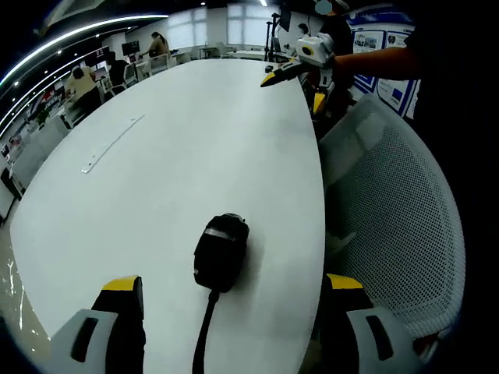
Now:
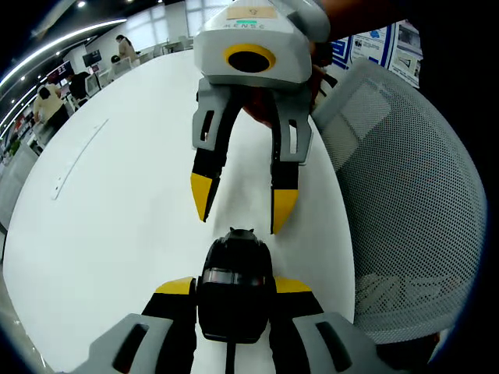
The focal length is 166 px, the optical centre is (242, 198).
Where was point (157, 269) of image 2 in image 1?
[172, 237]
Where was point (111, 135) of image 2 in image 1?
[147, 129]
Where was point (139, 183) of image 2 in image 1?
[168, 173]
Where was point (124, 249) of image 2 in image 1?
[148, 219]
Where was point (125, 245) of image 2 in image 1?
[150, 217]
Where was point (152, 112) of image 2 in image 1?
[185, 117]
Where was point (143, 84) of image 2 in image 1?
[179, 86]
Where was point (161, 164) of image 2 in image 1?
[189, 163]
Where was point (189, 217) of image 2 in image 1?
[203, 205]
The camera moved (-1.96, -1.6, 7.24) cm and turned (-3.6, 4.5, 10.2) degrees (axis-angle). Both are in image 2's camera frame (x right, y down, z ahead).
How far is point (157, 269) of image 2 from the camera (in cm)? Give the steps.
Match in image 1: (172, 237)
Lens distortion: too large to triangulate
Depth ≈ 16.0 cm
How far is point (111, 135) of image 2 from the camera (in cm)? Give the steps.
Match in image 1: (147, 129)
Lens distortion: too large to triangulate
Depth ≈ 31.2 cm
